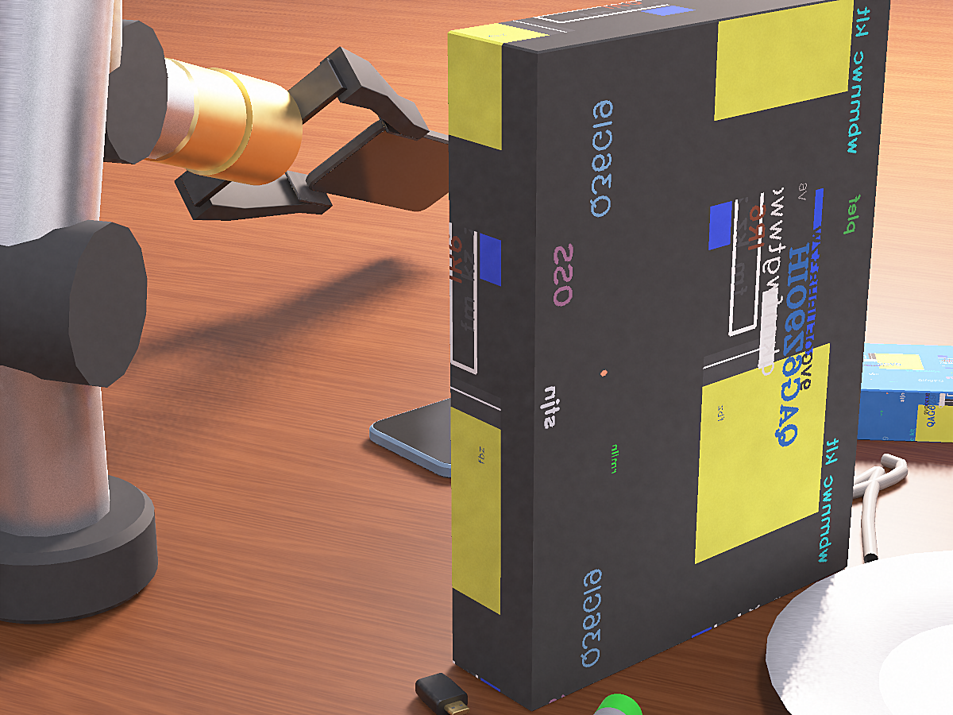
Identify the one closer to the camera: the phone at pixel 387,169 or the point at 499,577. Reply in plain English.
Going with the point at 499,577.
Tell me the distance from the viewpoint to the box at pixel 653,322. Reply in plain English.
The box at pixel 653,322 sits about 28.9 inches away.
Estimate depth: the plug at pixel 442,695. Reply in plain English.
29.6 inches.
